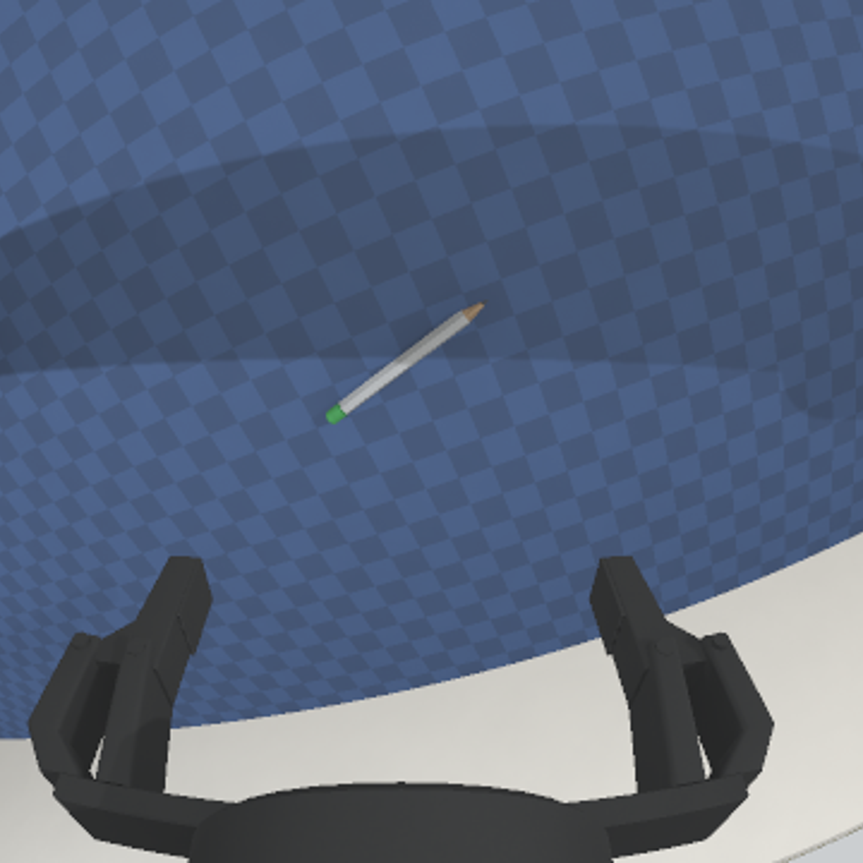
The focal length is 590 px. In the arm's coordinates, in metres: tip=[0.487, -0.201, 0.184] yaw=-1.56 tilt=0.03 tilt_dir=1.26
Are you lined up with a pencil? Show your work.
Pencil: pixel (403, 363)
Spot straight below the gripper: (409, 355)
Offset right in the picture: about -0.003 m
Offset up in the picture: about -0.005 m
Picture right, in the arm's axes = (cos(yaw), sin(yaw)) = (cos(-1.56), sin(-1.56)) = (0.011, -1.000)
Picture up, in the arm's axes = (-sin(yaw), cos(yaw)) = (1.000, 0.011)
Move = offset right * picture right + offset up * picture up = -0.003 * (0.011, -1.000) + (-0.005) * (1.000, 0.011) = (-0.005, 0.003) m
New position = tip + move = (0.487, -0.201) + (-0.005, 0.003) = (0.482, -0.198) m
Length of the move = sqrt((-0.005)^2 + 0.003^2) = 0.006 m
Lined up (within 0.02 m)? 0.006 < 0.02, so yes
